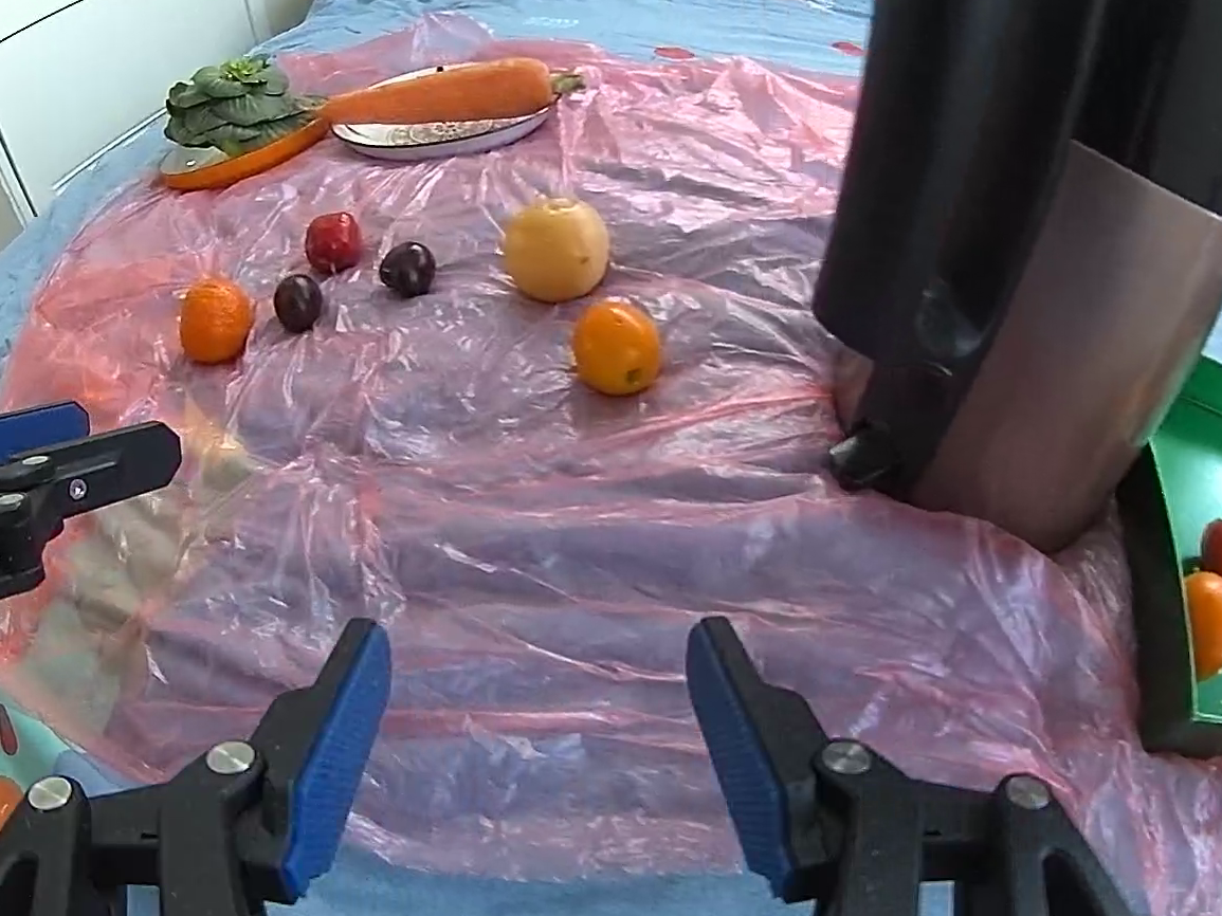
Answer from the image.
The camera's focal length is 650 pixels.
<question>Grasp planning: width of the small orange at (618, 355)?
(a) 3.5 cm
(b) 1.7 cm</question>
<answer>a</answer>
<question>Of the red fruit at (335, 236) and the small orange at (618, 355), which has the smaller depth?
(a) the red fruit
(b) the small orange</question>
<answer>b</answer>
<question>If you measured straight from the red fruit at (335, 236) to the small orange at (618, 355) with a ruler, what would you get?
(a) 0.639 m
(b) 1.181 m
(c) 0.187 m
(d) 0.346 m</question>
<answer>c</answer>
